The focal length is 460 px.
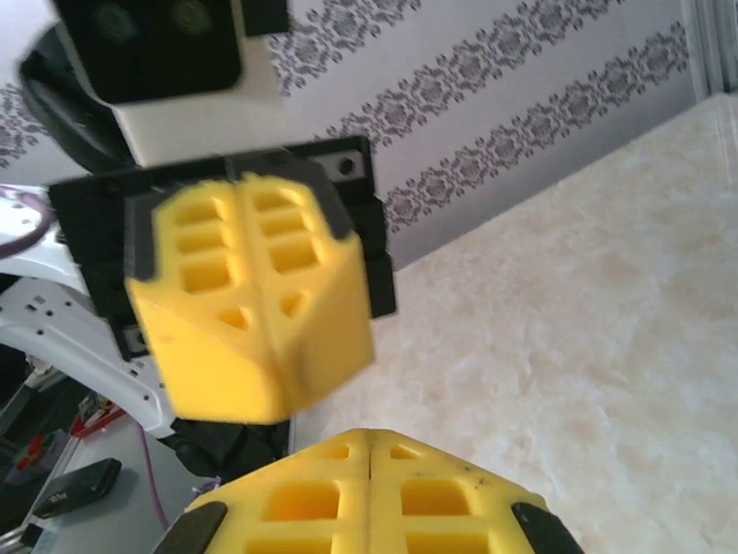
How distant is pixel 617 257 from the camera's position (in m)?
0.511

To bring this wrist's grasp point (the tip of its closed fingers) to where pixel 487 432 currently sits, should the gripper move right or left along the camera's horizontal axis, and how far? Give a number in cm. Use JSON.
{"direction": "right", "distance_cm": 11.4}

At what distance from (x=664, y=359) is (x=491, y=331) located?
17.9 cm

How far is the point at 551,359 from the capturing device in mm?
460

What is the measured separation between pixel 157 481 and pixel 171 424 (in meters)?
0.288

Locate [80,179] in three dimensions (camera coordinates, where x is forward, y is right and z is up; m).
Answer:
(0.127, -0.082, 0.029)

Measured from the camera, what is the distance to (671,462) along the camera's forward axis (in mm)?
339

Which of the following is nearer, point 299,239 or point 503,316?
point 299,239

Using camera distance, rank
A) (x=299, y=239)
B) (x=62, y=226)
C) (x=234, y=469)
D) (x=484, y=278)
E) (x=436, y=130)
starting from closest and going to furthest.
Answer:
(x=299, y=239) → (x=62, y=226) → (x=234, y=469) → (x=484, y=278) → (x=436, y=130)

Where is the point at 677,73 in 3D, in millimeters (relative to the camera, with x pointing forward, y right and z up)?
(656, 451, 305)

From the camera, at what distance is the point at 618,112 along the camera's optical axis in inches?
26.77

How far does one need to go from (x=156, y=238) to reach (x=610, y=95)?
29.25 inches

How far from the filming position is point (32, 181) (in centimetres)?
64.7

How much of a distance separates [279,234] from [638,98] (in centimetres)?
75.2

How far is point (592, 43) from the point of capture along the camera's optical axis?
0.624 m

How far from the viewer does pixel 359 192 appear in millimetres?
165

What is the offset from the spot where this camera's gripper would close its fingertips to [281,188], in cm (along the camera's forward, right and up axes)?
(2.5, -2.3, 6.0)

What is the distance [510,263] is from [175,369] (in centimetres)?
55.9

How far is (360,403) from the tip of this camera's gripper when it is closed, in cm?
48.2

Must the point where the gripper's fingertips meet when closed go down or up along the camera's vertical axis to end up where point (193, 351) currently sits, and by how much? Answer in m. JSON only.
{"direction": "up", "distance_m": 0.022}

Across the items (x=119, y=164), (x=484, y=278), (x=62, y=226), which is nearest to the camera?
(x=62, y=226)

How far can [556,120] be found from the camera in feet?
2.228

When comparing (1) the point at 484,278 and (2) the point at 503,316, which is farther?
(1) the point at 484,278

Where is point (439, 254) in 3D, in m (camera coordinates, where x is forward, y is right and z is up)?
(0.707, 0.110, 0.043)

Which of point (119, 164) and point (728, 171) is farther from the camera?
point (728, 171)

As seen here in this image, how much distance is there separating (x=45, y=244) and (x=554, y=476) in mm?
413

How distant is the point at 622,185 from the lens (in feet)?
1.953
